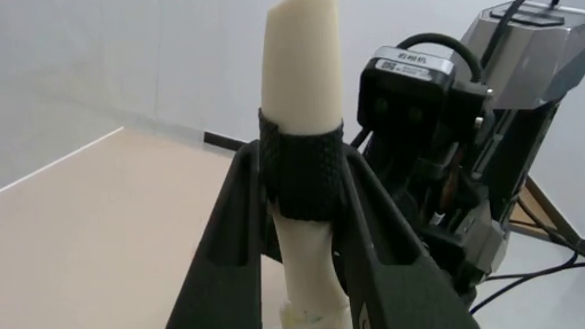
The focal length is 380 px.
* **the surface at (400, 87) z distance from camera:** 9 inches
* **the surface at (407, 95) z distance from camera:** 9 inches
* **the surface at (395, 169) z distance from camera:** 10 inches
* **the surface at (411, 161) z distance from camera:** 10 inches
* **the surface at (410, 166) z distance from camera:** 10 inches
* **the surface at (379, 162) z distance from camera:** 10 inches
